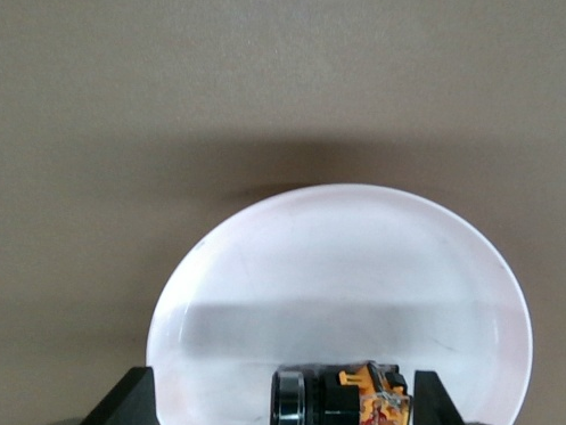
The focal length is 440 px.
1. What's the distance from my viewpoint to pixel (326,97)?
approximately 198 millimeters
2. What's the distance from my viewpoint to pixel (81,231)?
approximately 216 millimeters
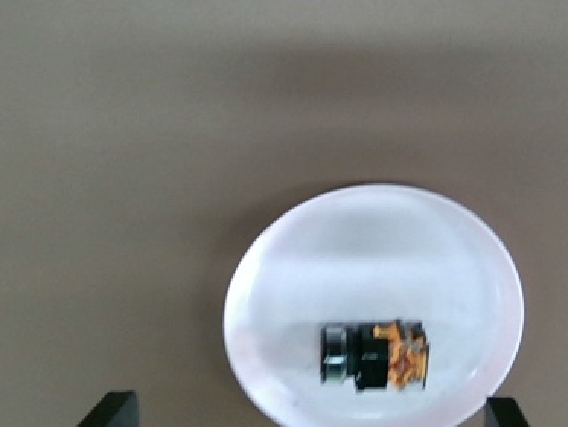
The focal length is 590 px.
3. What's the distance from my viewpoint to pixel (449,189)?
approximately 347 millimeters
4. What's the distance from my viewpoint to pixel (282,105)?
approximately 337 millimeters
